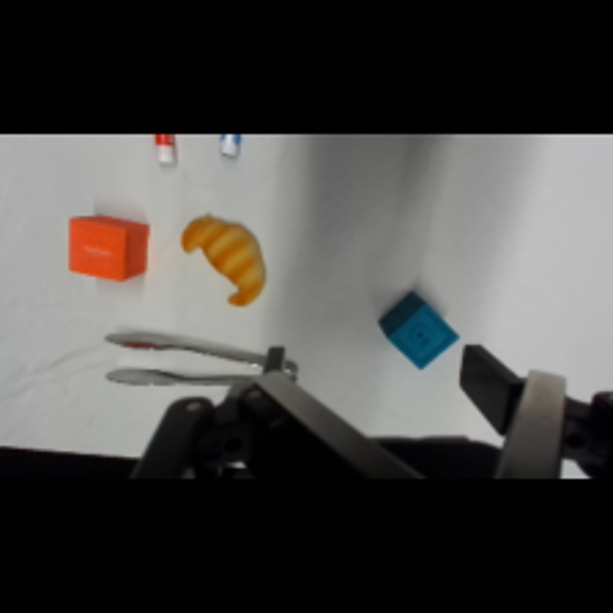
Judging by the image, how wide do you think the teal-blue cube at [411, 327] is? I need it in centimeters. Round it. 7 cm
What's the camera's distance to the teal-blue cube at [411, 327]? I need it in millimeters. 348 mm
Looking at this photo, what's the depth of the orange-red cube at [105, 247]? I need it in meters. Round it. 0.33 m
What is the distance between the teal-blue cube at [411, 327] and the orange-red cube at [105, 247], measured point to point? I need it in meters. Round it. 0.32 m
